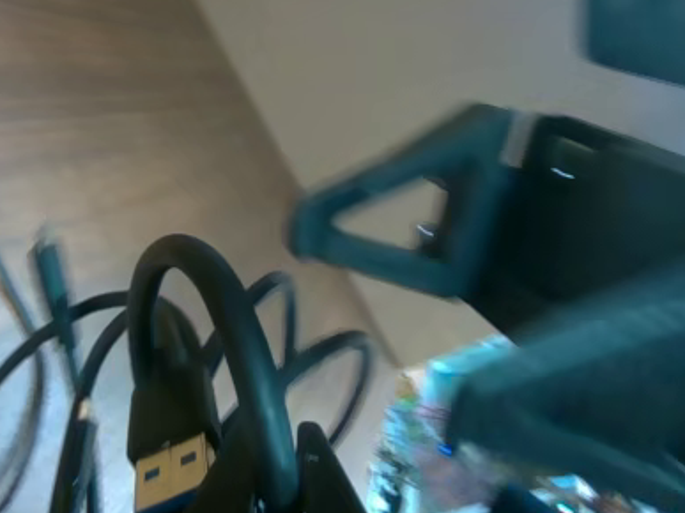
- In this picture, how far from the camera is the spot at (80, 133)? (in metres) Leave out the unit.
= 0.521
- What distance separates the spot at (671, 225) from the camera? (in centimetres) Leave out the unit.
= 14.9
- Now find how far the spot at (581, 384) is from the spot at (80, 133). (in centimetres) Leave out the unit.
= 52.3
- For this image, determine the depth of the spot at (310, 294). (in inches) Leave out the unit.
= 31.9
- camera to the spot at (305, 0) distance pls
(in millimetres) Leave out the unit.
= 853
